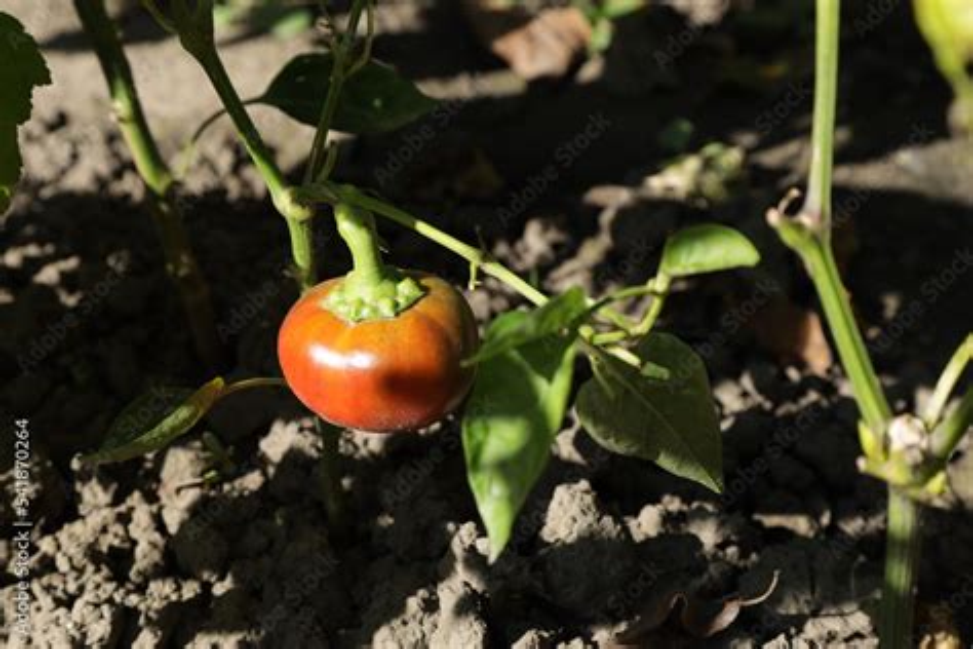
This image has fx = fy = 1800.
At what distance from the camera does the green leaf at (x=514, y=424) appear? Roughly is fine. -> About 44 cm.
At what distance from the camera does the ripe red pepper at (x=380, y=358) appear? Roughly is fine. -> About 50 cm.
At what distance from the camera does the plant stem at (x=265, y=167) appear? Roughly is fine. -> About 52 cm.
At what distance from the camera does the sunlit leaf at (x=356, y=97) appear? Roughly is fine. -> About 59 cm.
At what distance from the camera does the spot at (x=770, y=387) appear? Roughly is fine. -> About 70 cm.
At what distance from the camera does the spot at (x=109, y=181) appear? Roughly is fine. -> About 78 cm.
